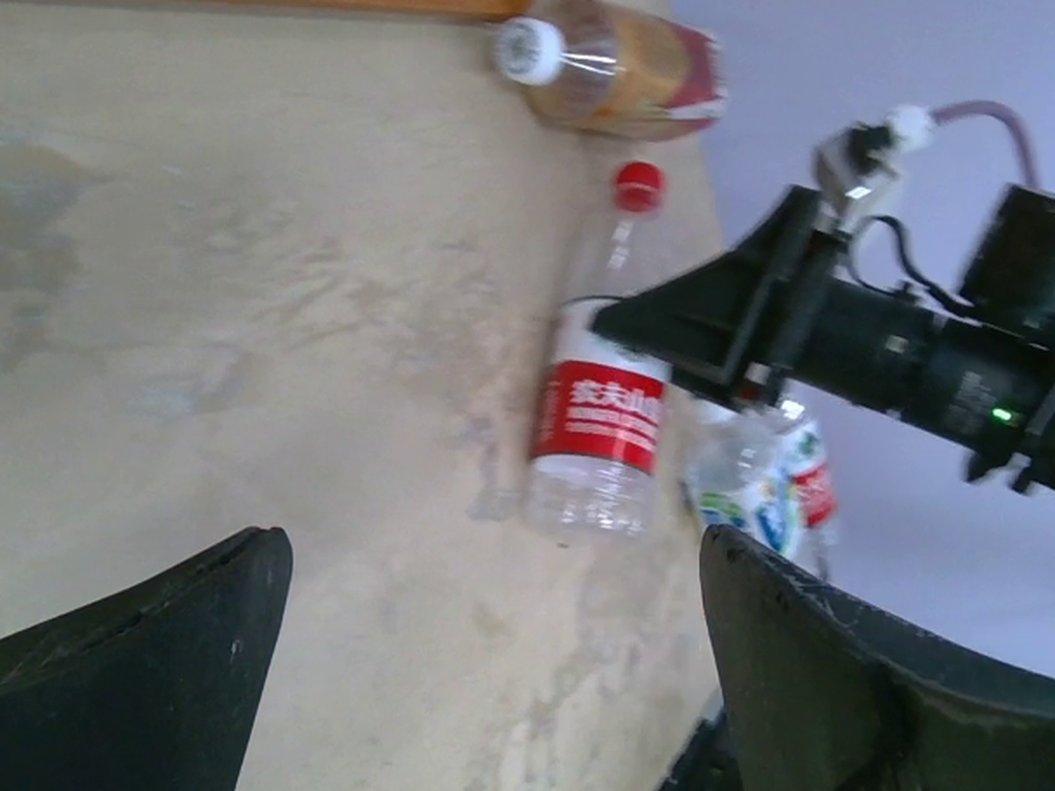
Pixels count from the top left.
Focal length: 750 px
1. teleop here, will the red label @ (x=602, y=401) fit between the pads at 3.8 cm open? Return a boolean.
False
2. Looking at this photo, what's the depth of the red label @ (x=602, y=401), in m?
0.40
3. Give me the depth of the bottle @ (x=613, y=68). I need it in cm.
40
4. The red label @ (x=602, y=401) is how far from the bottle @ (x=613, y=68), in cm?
18
